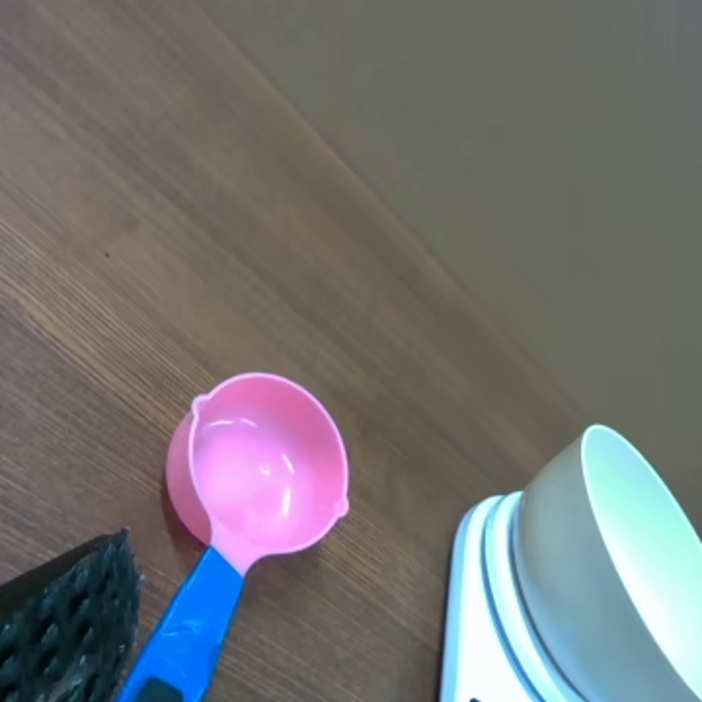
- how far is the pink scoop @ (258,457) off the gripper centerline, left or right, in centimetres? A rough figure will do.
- Roughly 8 cm to the left for the pink scoop @ (258,457).
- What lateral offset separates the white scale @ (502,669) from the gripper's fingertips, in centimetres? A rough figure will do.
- Close to 3 cm to the right.
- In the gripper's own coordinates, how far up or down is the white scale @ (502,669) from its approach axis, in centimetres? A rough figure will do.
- The TCP, moving up or down in the gripper frame to center on the white scale @ (502,669), needs to go 21 cm down.
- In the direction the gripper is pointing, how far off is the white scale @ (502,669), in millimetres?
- 140 mm from the fingertips.
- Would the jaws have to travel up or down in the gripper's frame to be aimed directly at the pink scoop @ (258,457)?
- In the tool frame, the vertical direction toward the pink scoop @ (258,457) is down.
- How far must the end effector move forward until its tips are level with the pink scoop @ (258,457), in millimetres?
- 161 mm in the pointing direction.
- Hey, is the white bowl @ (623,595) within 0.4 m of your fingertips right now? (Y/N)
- Y.
